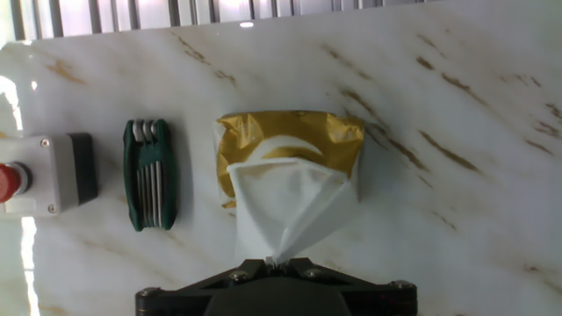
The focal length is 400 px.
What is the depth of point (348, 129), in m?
0.335
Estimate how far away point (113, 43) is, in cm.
39.4
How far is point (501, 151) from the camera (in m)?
0.390
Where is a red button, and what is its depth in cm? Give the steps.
Location: (10, 181)
Endpoints: (10, 168), (10, 197)
Span in the image = 197 − 168 = 29 px
Physical span ≈ 2.4 cm
Distance from the camera = focal length × physical span / span in the image = 400 × 2.4 / 29 = 33.1 cm
